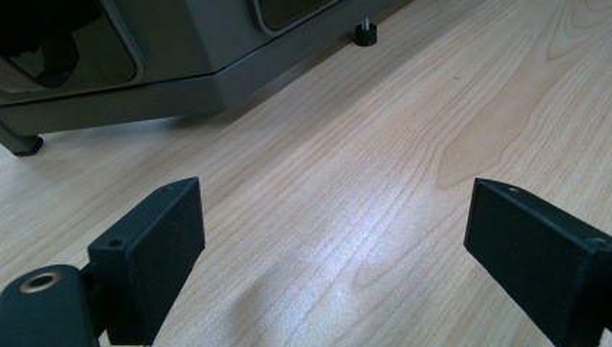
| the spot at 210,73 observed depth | 13.8 centimetres |
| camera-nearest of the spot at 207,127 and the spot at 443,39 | The spot at 207,127 |
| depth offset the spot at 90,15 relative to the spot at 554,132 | -2.7 centimetres |
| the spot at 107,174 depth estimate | 15.8 centimetres |
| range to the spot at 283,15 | 14.4 centimetres |
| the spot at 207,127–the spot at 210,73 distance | 4.2 centimetres |
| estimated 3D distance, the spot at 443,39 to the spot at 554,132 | 9.7 centimetres |
